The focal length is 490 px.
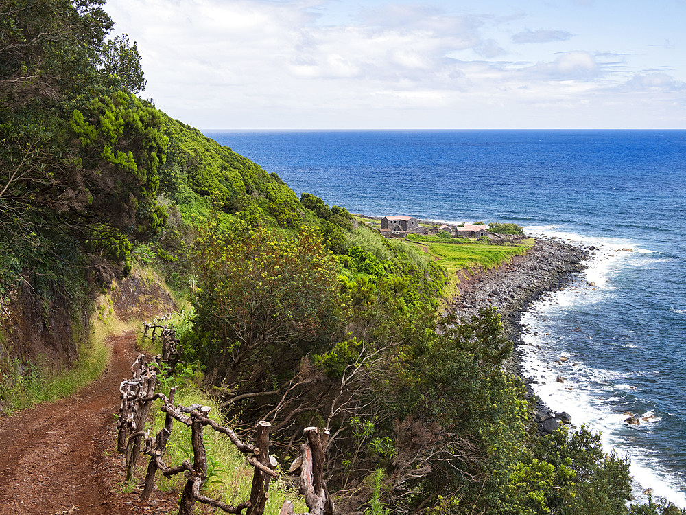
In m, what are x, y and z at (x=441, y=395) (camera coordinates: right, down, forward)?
(2.96, 4.14, 14.70)

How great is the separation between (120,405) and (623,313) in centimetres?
5388

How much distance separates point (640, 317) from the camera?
51.7 metres

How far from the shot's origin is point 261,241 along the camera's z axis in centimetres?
1563

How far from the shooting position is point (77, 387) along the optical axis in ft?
48.5

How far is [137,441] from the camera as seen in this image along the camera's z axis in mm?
8336

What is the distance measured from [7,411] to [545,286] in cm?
6148

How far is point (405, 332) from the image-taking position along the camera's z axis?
16719 mm

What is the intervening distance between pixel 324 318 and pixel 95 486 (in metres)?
8.24

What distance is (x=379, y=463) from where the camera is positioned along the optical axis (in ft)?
44.7

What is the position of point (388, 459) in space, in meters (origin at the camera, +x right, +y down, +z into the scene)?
(1.26, 5.56, 13.50)

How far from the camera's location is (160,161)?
1850cm

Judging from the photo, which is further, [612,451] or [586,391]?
[586,391]

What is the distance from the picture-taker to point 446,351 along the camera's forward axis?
15.2 metres

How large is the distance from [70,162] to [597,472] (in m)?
23.6

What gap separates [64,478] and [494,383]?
12.0 meters

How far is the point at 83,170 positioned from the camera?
587 inches

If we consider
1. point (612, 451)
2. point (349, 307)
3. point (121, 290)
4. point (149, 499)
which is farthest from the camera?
point (612, 451)

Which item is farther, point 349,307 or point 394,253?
point 394,253

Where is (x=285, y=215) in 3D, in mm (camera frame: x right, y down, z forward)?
(-4401, -3189, 37562)

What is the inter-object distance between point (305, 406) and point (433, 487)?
4486 mm

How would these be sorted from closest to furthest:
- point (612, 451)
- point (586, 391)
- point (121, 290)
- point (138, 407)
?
point (138, 407)
point (121, 290)
point (612, 451)
point (586, 391)

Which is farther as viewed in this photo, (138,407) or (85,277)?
(85,277)
